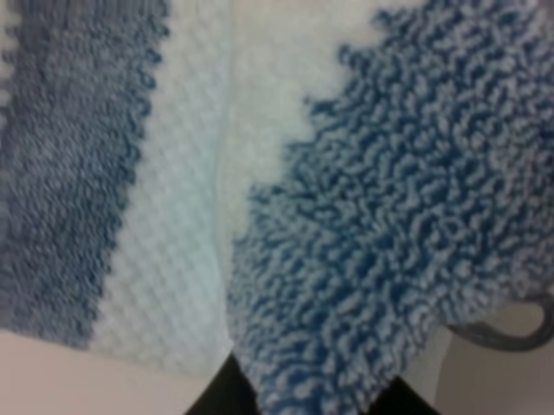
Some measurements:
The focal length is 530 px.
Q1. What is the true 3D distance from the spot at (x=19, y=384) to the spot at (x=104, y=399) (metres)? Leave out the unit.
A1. 0.037

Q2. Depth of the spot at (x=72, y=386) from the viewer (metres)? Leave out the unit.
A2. 0.230

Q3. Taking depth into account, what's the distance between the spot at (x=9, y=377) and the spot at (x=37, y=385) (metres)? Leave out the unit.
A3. 0.012

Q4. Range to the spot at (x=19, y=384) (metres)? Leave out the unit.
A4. 0.230

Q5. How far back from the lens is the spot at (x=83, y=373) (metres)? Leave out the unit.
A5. 0.228

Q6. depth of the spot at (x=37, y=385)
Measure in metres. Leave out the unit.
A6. 0.230

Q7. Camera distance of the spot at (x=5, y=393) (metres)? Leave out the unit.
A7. 0.231

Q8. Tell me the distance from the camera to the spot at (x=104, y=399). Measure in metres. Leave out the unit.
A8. 0.230

